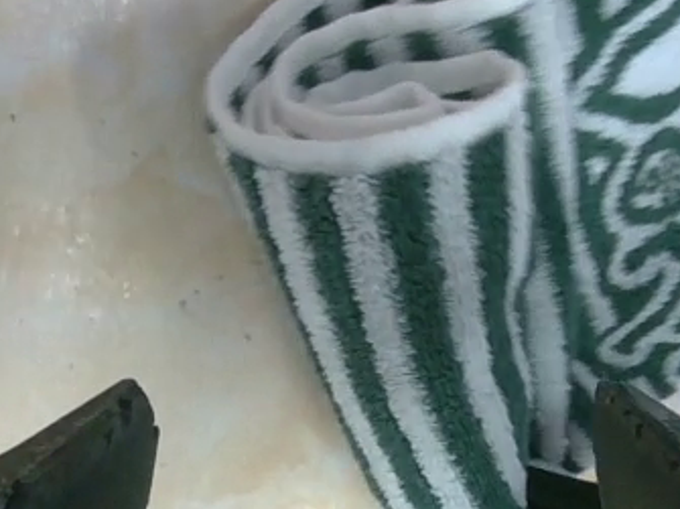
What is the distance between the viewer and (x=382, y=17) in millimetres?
193

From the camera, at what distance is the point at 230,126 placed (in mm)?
171

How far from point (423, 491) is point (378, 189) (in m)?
0.085

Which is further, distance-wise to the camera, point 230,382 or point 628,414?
point 230,382

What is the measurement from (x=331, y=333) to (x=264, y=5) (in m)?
0.072

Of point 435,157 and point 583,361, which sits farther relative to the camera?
point 583,361

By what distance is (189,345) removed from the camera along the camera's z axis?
0.687ft

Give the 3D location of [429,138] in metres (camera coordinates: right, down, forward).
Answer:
(0.016, -0.021, 0.159)

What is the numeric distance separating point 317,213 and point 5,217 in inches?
2.41

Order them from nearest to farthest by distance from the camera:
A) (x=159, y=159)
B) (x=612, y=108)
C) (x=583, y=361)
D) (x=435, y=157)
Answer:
(x=435, y=157)
(x=159, y=159)
(x=612, y=108)
(x=583, y=361)

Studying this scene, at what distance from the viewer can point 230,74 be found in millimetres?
187

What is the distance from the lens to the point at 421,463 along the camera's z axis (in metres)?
0.205

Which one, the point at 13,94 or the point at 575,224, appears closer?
the point at 13,94

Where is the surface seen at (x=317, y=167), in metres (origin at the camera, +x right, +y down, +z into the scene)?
(-0.004, -0.016, 0.161)

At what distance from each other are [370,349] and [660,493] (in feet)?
0.279

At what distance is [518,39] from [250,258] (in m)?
0.083

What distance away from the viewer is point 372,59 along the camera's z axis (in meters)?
0.193

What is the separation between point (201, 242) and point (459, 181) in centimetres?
6.5

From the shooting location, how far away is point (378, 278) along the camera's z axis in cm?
17.8

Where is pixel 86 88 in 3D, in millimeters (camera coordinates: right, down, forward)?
(-49, -32, 174)

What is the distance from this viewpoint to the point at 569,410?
26.5 centimetres

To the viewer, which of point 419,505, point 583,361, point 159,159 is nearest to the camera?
point 159,159

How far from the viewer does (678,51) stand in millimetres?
248
